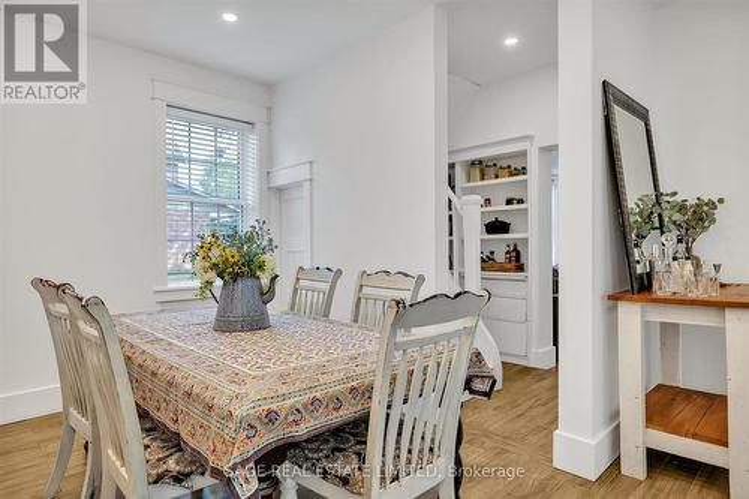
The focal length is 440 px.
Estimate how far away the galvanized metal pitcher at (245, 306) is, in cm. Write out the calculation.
Edge pixels: (217, 299), (273, 299)
Actual span ≈ 26.8 cm
Span in the image = 273 − 217 = 56 px
Depth = focal length × actual span / span in the image = 440 × 26.8 / 56 = 210.6 cm
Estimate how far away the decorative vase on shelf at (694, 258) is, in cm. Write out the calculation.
Edge pixels: (686, 238), (698, 273)
Actual span ≈ 20.8 cm
Span in the image = √((698 − 686)² + (273 − 238)²) = 37 px
Depth = focal length × actual span / span in the image = 440 × 20.8 / 37 = 247.4 cm
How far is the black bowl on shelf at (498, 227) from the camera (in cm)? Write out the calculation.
Edge pixels: (483, 226), (510, 225)
Actual span ≈ 29.1 cm
Span in the image = √((510 − 483)² + (226 − 225)²) = 27 px
Depth = focal length × actual span / span in the image = 440 × 29.1 / 27 = 474.2 cm
